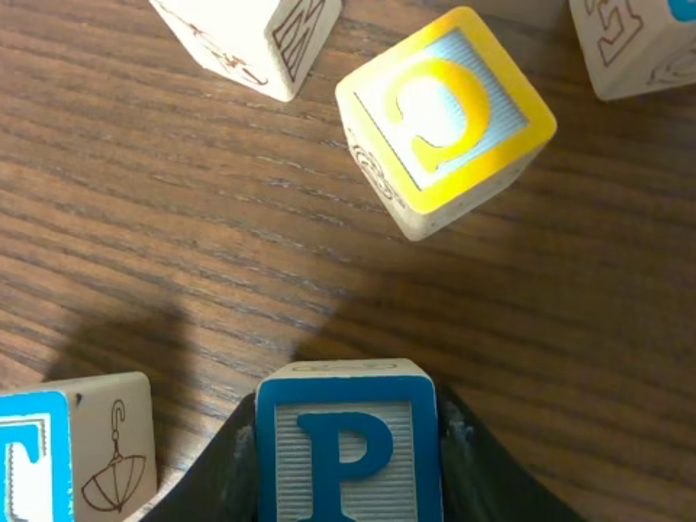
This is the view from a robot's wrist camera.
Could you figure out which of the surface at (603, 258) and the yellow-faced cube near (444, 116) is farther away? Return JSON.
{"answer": "surface at (603, 258)"}
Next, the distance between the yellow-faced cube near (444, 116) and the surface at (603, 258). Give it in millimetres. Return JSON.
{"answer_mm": 54}
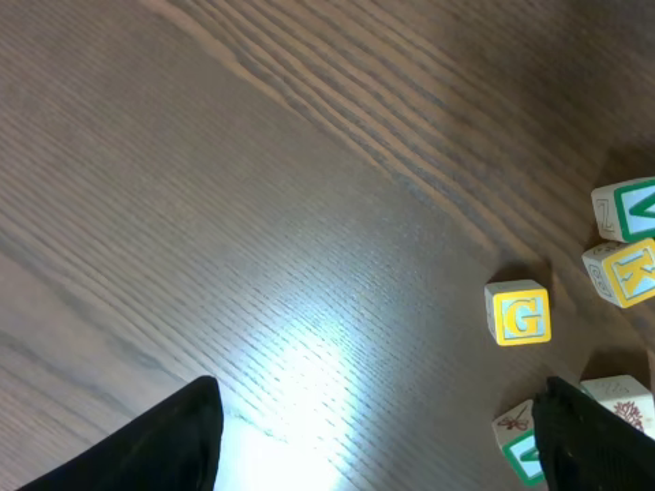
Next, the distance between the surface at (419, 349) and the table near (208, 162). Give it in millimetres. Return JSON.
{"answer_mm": 179}
